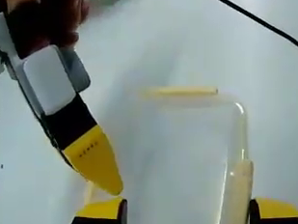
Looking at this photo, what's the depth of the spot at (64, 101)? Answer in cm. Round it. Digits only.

9

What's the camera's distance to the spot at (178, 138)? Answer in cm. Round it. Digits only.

23

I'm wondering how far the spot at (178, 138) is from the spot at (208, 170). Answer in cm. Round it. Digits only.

5

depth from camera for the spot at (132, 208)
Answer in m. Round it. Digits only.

0.21

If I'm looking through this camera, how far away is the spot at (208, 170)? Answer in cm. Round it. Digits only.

20

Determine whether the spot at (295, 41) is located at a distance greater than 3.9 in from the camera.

yes

